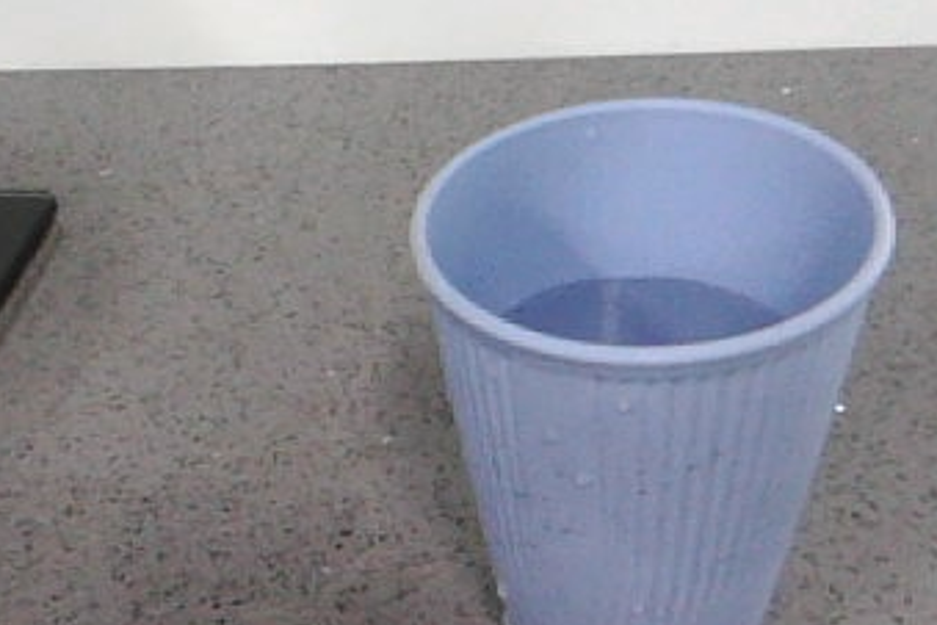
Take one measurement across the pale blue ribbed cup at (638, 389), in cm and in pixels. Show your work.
Real span ≈ 7.2 cm
Edge pixels: (434, 319), (818, 452)
Span in the image = √((818 − 434)² + (452 − 319)²) = 406 px
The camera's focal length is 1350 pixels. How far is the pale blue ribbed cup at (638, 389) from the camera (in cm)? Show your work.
Distance = focal length × real span / span in the image = 1350 × 7.2 / 406 = 23.9 cm
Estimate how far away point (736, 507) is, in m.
0.239
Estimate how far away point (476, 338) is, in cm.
22.5
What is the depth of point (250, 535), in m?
0.343
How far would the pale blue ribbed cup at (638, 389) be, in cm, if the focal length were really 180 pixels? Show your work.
Distance = focal length × real span / span in the image = 180 × 7.2 / 406 = 3.2 cm
